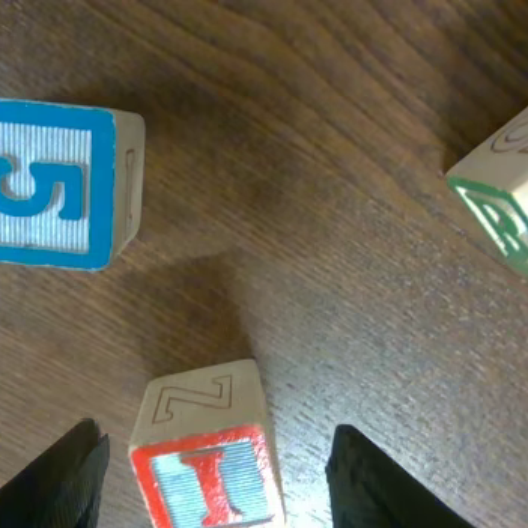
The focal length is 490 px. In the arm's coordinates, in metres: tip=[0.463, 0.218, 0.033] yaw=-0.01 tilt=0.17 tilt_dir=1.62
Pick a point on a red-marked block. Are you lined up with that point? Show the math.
Red-marked block: pixel (206, 482)
Spot straight below the gripper: (213, 417)
Error right in the picture: about -0.002 m
Error up in the picture: about -0.013 m
Picture right, in the arm's axes = (cos(yaw), sin(yaw)) = (cos(-0.01), sin(-0.01)) = (1.000, -0.010)
Picture up, in the arm's axes = (-sin(yaw), cos(yaw)) = (0.010, 1.000)
Move = error right * picture right + error up * picture up = -0.002 * (1.000, -0.010) + (-0.013) * (0.010, 1.000) = (-0.002, -0.013) m
New position = tip + move = (0.463, 0.218) + (-0.002, -0.013) = (0.461, 0.205) m
Distance to move = sqrt((-0.002)^2 + (-0.013)^2) = 0.013 m
Lined up (within 0.02 m)? 0.013 < 0.02, so yes
